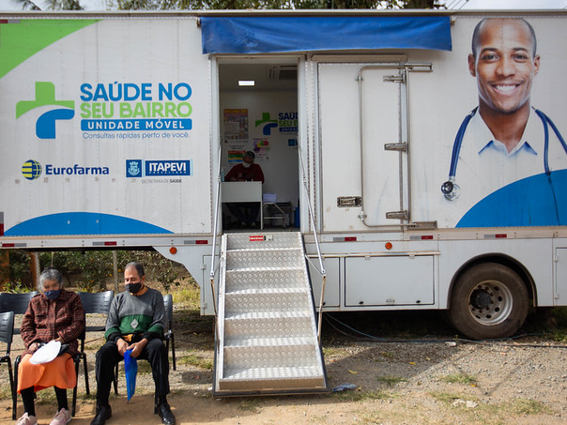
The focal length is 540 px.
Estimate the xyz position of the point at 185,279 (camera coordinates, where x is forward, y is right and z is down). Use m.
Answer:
(11.88, -2.19, 1.49)

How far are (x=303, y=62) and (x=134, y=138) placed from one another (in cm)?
211

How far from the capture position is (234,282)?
5583 millimetres

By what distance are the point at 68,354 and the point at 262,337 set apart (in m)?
1.76

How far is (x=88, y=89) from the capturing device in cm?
592

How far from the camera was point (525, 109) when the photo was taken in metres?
6.34

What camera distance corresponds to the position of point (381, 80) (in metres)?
6.23

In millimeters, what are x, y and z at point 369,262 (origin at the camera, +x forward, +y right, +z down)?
(6151, 976, 567)

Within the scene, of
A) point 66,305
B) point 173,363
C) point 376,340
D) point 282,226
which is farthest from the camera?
point 282,226

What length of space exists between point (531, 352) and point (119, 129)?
17.1 feet

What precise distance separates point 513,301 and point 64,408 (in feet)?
16.3

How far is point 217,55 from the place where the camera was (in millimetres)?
6066

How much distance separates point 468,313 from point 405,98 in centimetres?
263

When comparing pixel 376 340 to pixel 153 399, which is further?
pixel 376 340

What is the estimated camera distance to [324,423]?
4161 mm

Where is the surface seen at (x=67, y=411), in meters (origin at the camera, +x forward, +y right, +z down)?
(4.20, -1.72, 1.58)

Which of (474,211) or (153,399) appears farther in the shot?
(474,211)

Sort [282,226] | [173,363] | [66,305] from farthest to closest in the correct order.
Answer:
[282,226]
[173,363]
[66,305]

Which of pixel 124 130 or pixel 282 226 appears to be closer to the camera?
pixel 124 130

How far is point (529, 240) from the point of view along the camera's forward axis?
633 centimetres

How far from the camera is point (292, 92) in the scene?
8.51 metres

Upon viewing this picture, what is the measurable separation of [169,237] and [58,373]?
2117 millimetres

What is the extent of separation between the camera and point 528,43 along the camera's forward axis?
635 centimetres
